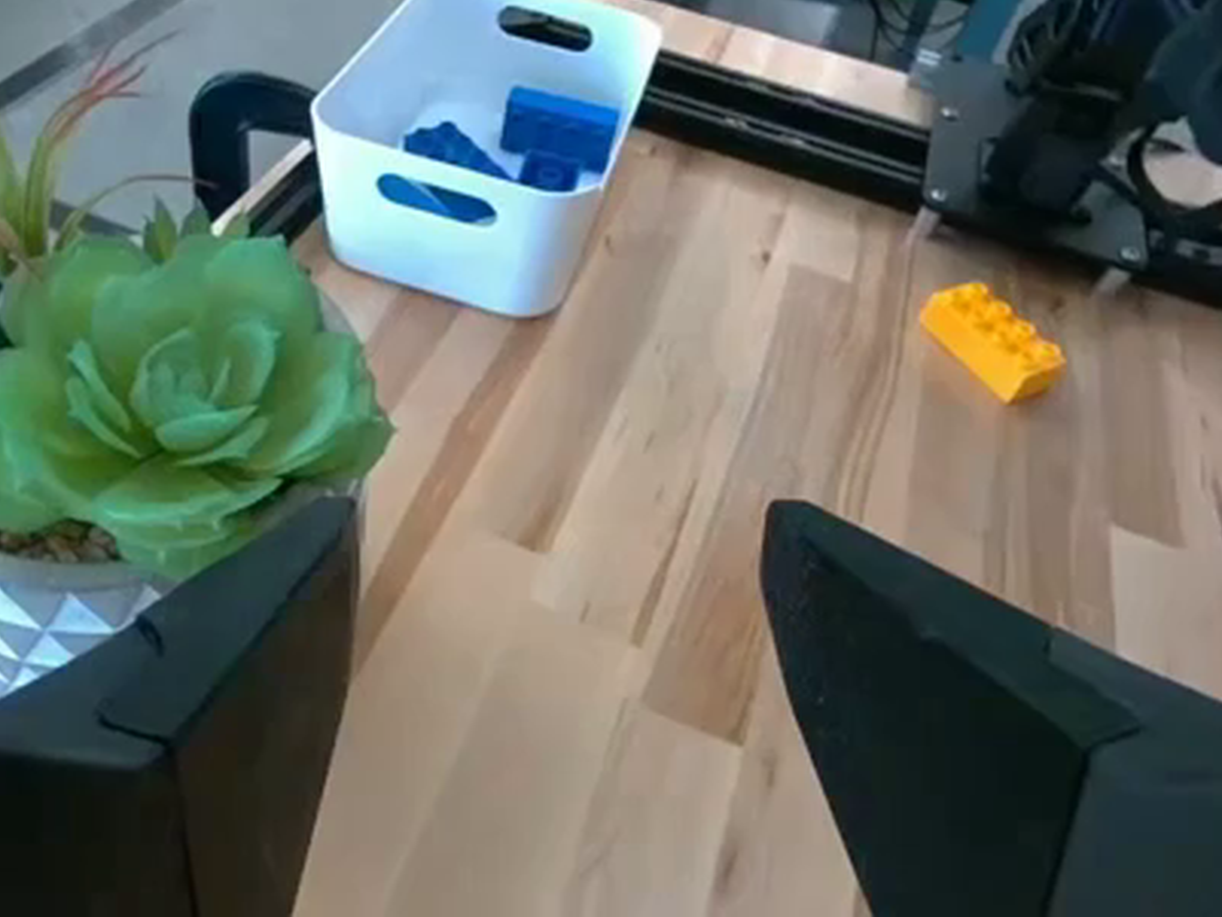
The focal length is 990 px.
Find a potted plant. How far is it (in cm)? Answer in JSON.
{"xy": [126, 382], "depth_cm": 22.8}
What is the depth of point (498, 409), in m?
0.45
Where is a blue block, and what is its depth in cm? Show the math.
Location: (565, 126)
Edges: (508, 117), (615, 141)
Span in pixels = √((615 − 508)² + (141 − 117)²) = 110 px
True span ≈ 6.2 cm
Distance from the camera = focal length × true span ÷ span in pixels = 990 × 6.2 ÷ 110 = 55.8 cm
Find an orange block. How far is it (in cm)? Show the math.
Location: (1013, 357)
Edges: (939, 291), (1046, 387)
Span in pixels = √((1046 − 939)² + (387 − 291)²) = 144 px
True span ≈ 7.0 cm
Distance from the camera = focal length × true span ÷ span in pixels = 990 × 7.0 ÷ 144 = 48.1 cm
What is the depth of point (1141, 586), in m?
0.41
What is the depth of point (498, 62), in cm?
58.3
